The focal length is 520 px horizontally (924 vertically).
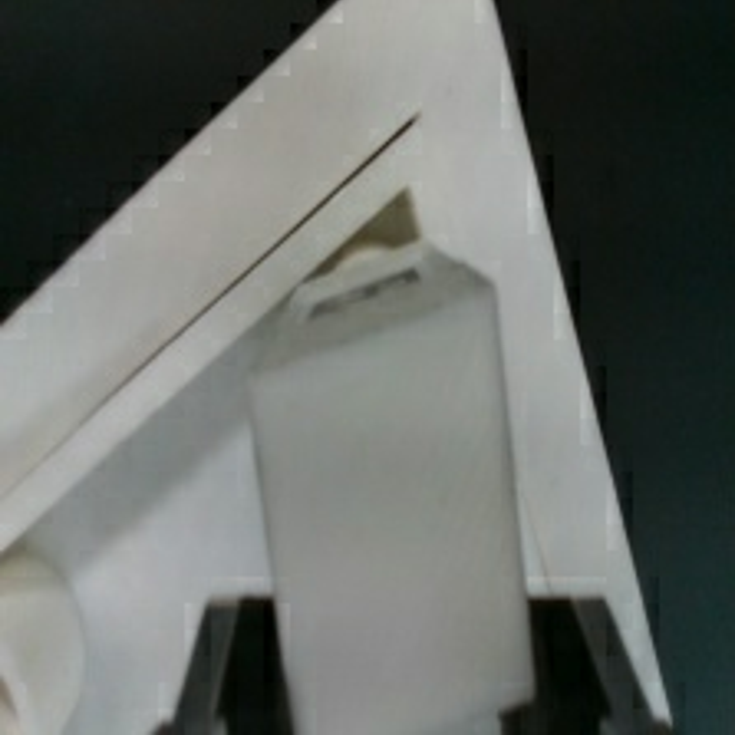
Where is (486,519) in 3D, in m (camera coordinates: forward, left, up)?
(0.064, -0.015, -0.010)

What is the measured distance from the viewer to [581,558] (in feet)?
0.421

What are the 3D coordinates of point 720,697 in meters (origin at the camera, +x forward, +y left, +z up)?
(0.162, -0.111, -0.058)

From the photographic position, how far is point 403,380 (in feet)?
0.202

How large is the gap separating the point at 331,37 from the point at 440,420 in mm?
72

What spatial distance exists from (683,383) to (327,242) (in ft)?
0.352

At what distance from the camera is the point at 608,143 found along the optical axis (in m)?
0.143

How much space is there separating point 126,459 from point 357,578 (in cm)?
11.3

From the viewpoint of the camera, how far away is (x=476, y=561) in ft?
0.211

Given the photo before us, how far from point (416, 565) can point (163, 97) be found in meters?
0.115

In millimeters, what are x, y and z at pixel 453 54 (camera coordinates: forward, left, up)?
(115, -19, 39)

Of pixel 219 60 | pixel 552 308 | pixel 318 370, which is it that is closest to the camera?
pixel 318 370

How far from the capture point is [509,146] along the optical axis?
0.117 meters

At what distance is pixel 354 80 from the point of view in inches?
4.58

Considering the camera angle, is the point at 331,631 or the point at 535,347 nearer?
the point at 331,631

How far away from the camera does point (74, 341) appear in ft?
0.406

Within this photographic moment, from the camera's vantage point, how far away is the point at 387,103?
11.7 centimetres

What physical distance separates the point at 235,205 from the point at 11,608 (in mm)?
87

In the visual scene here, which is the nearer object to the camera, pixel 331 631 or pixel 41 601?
pixel 331 631

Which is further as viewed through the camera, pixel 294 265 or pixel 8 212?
pixel 8 212

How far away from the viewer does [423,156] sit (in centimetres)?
11.8

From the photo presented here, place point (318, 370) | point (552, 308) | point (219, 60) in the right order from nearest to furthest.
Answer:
1. point (318, 370)
2. point (552, 308)
3. point (219, 60)

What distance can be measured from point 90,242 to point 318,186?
5.3 centimetres
